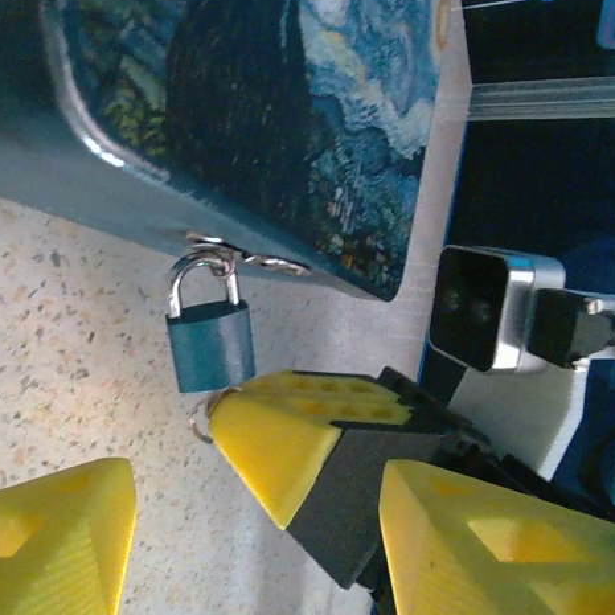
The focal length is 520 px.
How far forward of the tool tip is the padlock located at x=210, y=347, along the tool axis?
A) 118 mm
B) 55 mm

B)

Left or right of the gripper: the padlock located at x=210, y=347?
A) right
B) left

B)

